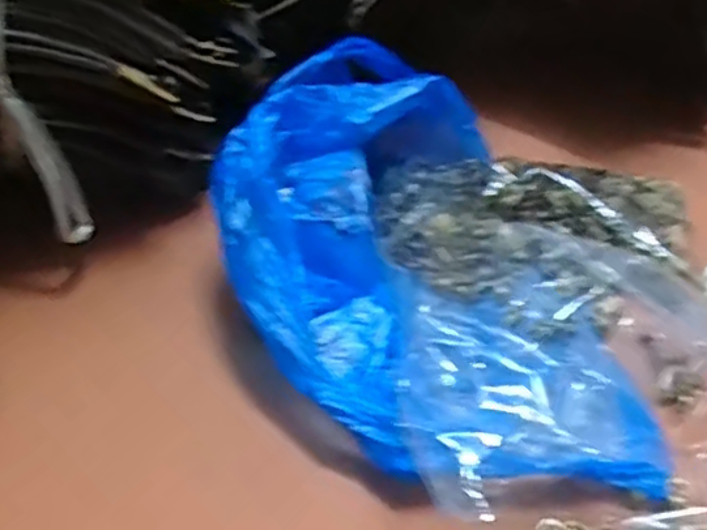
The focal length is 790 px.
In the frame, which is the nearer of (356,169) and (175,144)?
(356,169)

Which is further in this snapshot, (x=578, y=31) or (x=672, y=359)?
(x=578, y=31)

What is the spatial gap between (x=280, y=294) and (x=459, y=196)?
0.132 metres

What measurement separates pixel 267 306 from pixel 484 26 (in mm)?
299

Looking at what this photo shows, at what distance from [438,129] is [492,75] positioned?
0.550 ft

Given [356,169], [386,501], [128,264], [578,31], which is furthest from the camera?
[578,31]

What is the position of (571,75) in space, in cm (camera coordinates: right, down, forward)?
(16.1, -14.0, 58.1)

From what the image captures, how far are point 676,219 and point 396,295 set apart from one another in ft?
0.531

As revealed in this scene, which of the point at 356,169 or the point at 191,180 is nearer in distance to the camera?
the point at 356,169

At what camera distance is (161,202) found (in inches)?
16.69

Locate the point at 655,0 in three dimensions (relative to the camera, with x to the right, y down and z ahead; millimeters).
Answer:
(212, -186, 551)

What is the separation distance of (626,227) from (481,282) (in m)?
0.076

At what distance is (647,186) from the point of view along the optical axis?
42.8 cm

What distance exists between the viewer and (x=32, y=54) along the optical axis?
338 millimetres

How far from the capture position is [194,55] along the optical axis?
402mm

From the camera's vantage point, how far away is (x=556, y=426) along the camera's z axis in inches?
12.69

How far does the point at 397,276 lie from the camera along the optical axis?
0.367 meters

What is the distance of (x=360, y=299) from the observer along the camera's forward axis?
0.349 meters

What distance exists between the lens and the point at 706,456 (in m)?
0.315

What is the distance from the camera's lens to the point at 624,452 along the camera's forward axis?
31.4 centimetres

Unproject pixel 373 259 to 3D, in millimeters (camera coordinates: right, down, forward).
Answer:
(9, -3, 363)

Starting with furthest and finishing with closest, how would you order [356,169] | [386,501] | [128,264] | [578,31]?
[578,31], [128,264], [356,169], [386,501]

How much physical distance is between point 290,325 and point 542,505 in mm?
122
